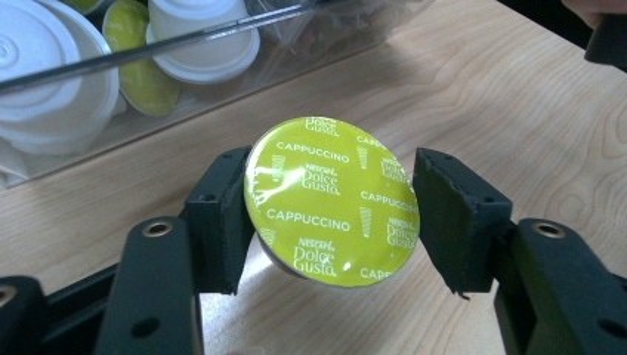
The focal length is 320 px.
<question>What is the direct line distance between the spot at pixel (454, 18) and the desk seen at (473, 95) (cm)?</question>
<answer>11.4</answer>
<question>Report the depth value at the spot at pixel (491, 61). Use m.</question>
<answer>0.272</answer>
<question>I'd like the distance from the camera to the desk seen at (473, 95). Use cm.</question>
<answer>24.0</answer>
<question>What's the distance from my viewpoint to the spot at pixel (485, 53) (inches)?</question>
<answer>10.9</answer>
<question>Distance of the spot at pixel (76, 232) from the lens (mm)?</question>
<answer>139</answer>
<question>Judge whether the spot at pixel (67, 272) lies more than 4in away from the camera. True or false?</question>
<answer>True.</answer>
